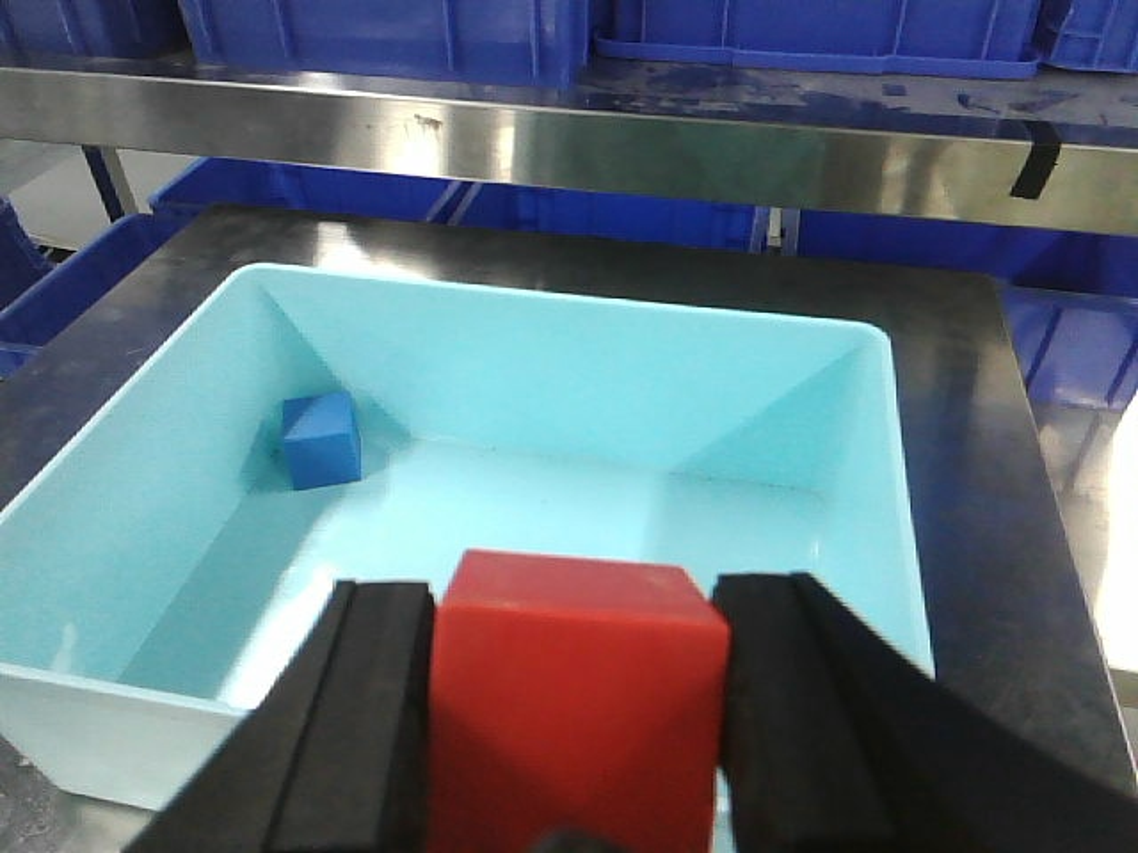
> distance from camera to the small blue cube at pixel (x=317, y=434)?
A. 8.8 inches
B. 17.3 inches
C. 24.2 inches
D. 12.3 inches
B. 17.3 inches
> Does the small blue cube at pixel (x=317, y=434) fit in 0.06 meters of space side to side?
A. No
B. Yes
B. Yes
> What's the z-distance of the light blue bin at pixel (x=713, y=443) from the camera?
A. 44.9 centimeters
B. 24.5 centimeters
A. 44.9 centimeters
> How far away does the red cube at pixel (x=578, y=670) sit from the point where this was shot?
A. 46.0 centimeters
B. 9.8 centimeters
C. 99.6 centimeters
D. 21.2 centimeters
B. 9.8 centimeters
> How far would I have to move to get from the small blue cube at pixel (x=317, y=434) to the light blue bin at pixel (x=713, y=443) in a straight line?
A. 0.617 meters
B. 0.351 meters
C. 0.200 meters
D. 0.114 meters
C. 0.200 meters
